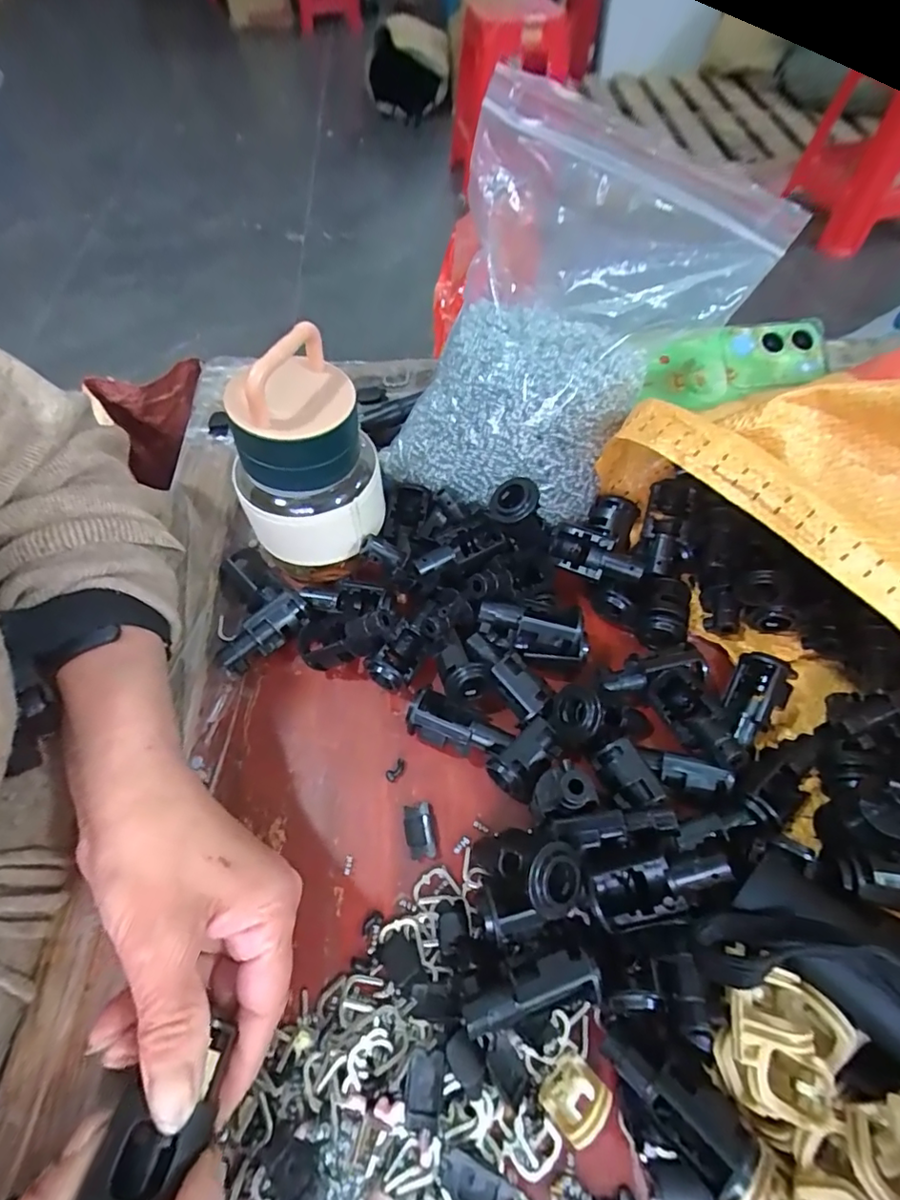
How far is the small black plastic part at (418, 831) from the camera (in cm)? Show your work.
Edge pixels: (416, 802), (423, 858)
True span: about 2.7 cm
Apparent span = sqrt((423 - 416)^2 + (858 - 802)^2) = 56 px
Focal length: about 540 px
Depth = focal length * true span / apparent span = 540 * 2.7 / 56 = 26.0 cm
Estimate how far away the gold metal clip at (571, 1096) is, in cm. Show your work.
Edge pixels: (550, 1072), (602, 1130)
True span: about 2.9 cm
Apparent span = sqrt((602 - 550)^2 + (1130 - 1072)^2) = 78 px
Depth = focal length * true span / apparent span = 540 * 2.9 / 78 = 20.1 cm
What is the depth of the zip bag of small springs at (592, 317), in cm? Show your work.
Edge pixels: (653, 132), (469, 499)
True span: about 21.4 cm
Apparent span = sqrt((653 - 469)^2 + (499 - 132)^2) = 411 px
Depth = focal length * true span / apparent span = 540 * 21.4 / 411 = 28.1 cm
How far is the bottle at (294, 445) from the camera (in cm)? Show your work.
Edge pixels: (271, 347), (343, 564)
True span: about 11.9 cm
Apparent span = sqrt((343 - 271)^2 + (564 - 347)^2) = 229 px
Depth = focal length * true span / apparent span = 540 * 11.9 / 229 = 28.1 cm
